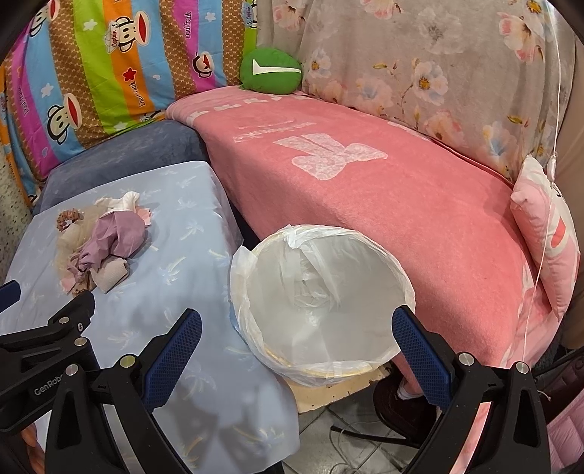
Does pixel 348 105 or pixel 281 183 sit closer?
pixel 281 183

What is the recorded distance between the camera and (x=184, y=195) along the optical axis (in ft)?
1.538

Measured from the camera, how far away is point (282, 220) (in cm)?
53.2

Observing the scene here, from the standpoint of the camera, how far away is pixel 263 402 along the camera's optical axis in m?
0.209

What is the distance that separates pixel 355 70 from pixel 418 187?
0.741 m

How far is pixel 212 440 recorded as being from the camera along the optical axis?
0.168 metres

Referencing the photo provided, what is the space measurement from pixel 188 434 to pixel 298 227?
0.340 metres

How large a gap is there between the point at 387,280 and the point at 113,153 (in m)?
1.018

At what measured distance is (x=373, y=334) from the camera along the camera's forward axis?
383 mm

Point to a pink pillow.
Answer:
[546, 241]

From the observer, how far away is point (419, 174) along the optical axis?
0.526 m

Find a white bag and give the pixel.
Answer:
(320, 302)

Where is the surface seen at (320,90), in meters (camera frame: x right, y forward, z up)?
(0.143, 1.066, 0.778)

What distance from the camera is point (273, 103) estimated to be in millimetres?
909

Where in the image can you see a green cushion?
(269, 71)

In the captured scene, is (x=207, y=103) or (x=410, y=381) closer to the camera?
(x=410, y=381)

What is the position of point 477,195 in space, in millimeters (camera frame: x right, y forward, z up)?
(498, 482, 118)

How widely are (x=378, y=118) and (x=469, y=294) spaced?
2.809 ft

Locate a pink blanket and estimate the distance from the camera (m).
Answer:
[372,189], 0.453 m

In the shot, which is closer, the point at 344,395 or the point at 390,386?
the point at 344,395

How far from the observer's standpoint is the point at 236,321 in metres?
0.262
